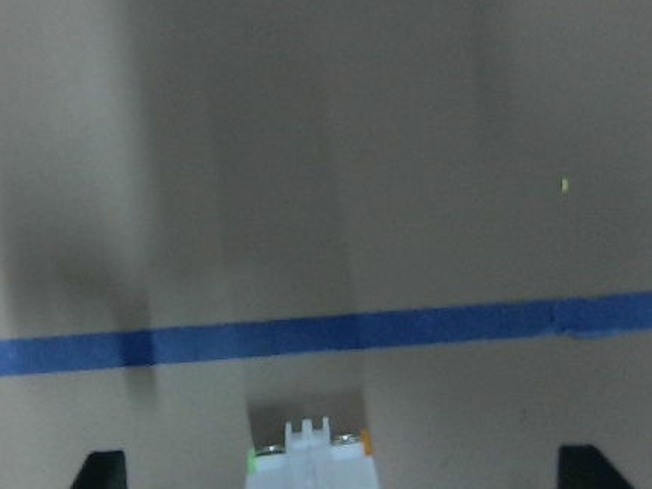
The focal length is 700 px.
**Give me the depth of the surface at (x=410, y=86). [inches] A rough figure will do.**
Approximately 7 inches

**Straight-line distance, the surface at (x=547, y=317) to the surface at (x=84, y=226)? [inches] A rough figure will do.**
Approximately 5 inches

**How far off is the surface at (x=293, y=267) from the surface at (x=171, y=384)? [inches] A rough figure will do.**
Approximately 2 inches

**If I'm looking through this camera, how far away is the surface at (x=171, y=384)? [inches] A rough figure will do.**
Approximately 7 inches

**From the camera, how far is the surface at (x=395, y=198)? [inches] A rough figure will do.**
Approximately 7 inches

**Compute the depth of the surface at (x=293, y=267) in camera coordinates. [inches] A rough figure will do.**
Approximately 7 inches

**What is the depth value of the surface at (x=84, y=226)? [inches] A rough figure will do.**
Approximately 7 inches

